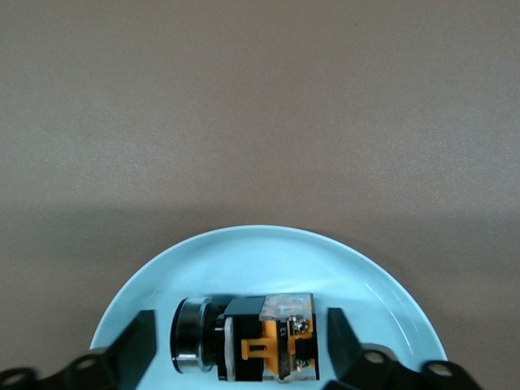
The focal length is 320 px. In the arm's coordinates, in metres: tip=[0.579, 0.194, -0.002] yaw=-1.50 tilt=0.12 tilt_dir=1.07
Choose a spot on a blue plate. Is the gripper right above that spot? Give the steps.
Blue plate: at (244, 260)
Spot straight below the gripper: (242, 317)
Error right in the image ≈ 0.001 m
Error up in the image ≈ 0.029 m
Image right, in the arm's axes = (cos(yaw), sin(yaw)) = (cos(-1.50), sin(-1.50)) = (0.071, -0.997)
Image up, in the arm's axes = (-sin(yaw), cos(yaw)) = (0.997, 0.071)
Move = error right × image right + error up × image up = 0.001 × (0.071, -0.997) + 0.029 × (0.997, 0.071) = (0.029, 0.001) m
Target = tip + move = (0.579, 0.194) + (0.029, 0.001) = (0.608, 0.195) m
Distance to move = √(0.029² + 0.001²) = 0.029 m
Lined up (within 0.02 m)? 0.029 ≥ 0.02, so no
